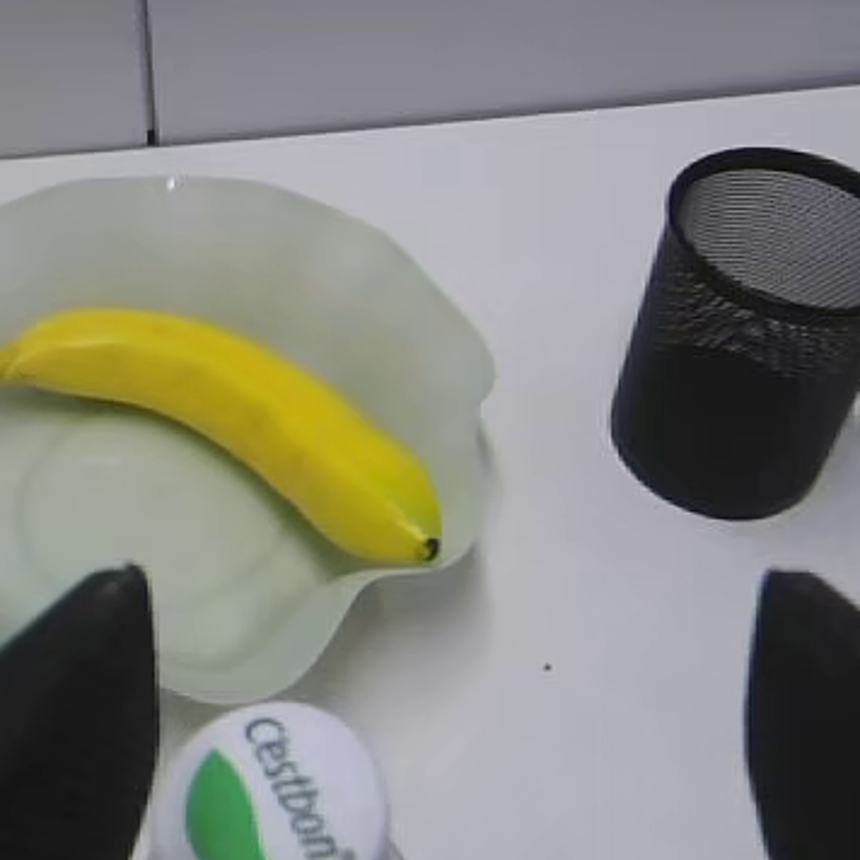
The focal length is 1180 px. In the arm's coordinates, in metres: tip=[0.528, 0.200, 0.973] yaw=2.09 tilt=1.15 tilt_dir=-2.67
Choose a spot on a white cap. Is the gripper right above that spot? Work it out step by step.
White cap: pixel (271, 824)
Where the gripper would land: (407, 854)
Gap right in the picture ≈ -0.018 m
Gap up in the picture ≈ 0.002 m
Picture right, in the arm's axes = (cos(yaw), sin(yaw)) = (cos(2.09), sin(2.09)) = (-0.496, 0.868)
Picture up, in the arm's axes = (-sin(yaw), cos(yaw)) = (-0.868, -0.496)
Move = gap right × picture right + gap up × picture up = -0.018 × (-0.496, 0.868) + 0.002 × (-0.868, -0.496) = (0.007, -0.017) m
Goal = tip + move = (0.528, 0.200) + (0.007, -0.017) = (0.535, 0.183) m
Distance to move = √(0.007² + (-0.017)²) = 0.018 m
Lined up (within 0.02 m)? 0.018 < 0.02, so yes
